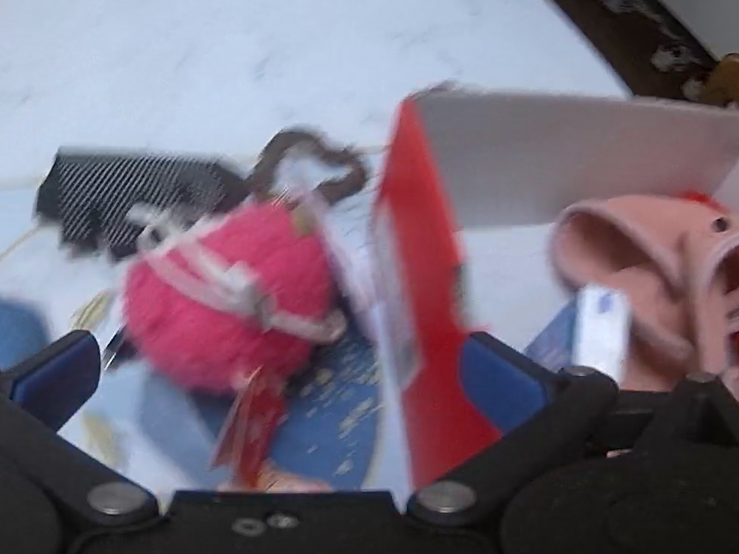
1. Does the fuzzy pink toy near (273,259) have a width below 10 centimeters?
Yes
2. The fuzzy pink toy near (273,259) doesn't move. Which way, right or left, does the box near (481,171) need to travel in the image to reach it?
Left
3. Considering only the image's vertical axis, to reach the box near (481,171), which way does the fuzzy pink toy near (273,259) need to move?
Up
